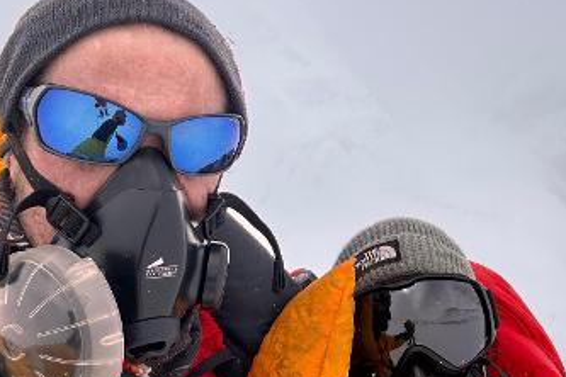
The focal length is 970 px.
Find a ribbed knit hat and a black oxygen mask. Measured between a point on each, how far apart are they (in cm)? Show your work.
Ribbed knit hat: pixel (96, 16), depth ≈ 67.2 cm
Black oxygen mask: pixel (150, 253), depth ≈ 62.6 cm
Gap in the image plane ≈ 16.6 cm
Depth gap = 67.2 - 62.6 = 4.6 cm
Distance = √(gap in the image plane² + depth gap²) = √(16.6² + 4.6²) = 17.2 cm
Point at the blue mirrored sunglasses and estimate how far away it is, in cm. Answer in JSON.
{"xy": [128, 131], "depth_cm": 65.4}
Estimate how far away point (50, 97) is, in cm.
64.9
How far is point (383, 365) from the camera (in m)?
0.883
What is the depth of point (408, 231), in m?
0.934
